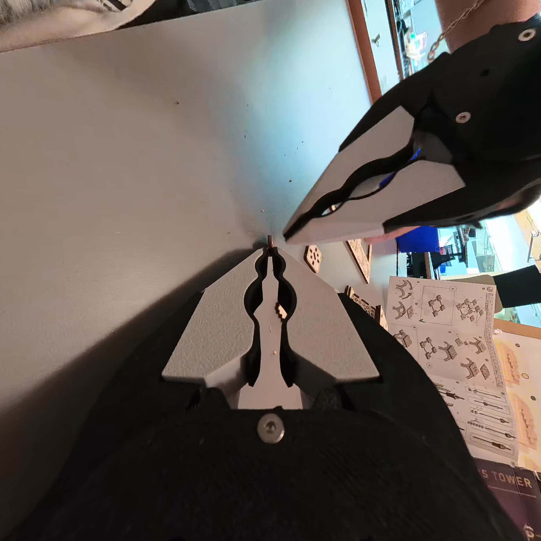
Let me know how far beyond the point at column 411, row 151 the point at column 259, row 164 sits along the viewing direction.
roughly 1.4 in

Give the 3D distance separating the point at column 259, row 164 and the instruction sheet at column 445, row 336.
roughly 17.3 in

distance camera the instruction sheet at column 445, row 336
roughly 15.8 in

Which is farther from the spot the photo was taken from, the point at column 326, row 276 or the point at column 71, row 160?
the point at column 326, row 276

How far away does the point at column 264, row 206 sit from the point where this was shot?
roughly 6.6 in

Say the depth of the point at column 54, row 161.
roughly 3.0 in

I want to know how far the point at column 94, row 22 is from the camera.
roughly 3.5 in

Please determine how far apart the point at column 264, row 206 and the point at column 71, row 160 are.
roughly 4.4 in

